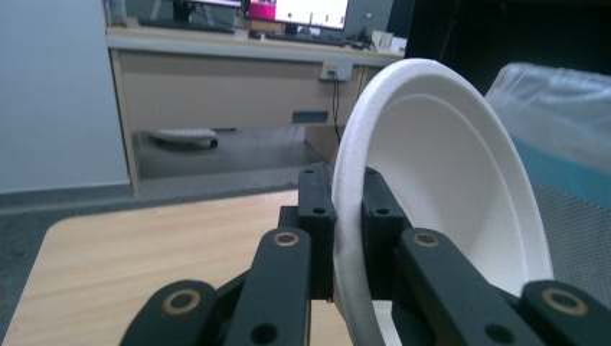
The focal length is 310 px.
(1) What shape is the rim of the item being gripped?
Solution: Round
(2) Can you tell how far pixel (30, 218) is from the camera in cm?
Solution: 125 cm
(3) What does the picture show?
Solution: A black gripper holds a white bowl by its rim above a light wooden surface, with a desk and computer screens in the background.
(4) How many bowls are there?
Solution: One
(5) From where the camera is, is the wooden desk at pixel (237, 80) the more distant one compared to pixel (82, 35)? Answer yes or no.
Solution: Yes
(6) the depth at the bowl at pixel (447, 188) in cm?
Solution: 19 cm
